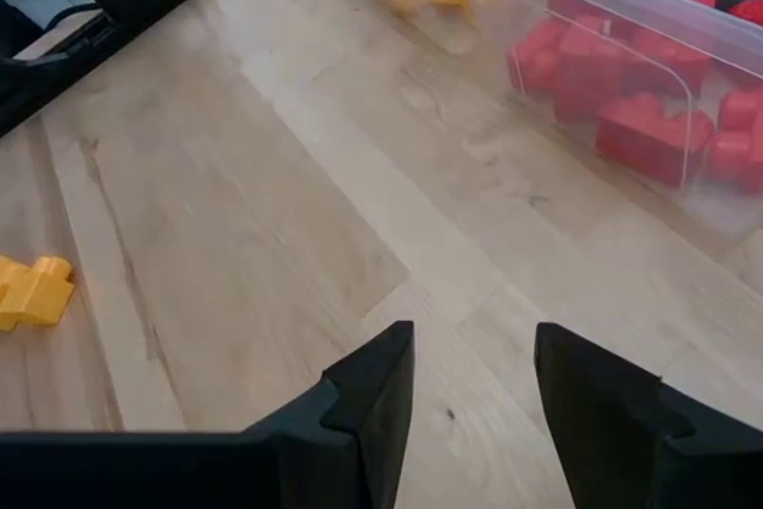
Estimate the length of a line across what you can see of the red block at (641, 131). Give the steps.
Physical span: about 6.8 cm
Edge pixels: (598, 114), (702, 155)
Apparent span = sqrt((702 - 598)^2 + (155 - 114)^2) = 112 px
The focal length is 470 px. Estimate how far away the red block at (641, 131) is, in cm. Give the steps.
Distance from the camera = focal length * physical span / apparent span = 470 * 6.8 / 112 = 28.5 cm
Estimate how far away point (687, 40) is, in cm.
17.4
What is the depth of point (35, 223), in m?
0.496
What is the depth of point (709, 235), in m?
0.281
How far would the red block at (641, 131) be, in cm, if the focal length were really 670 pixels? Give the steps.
Distance from the camera = focal length * physical span / apparent span = 670 * 6.8 / 112 = 40.7 cm
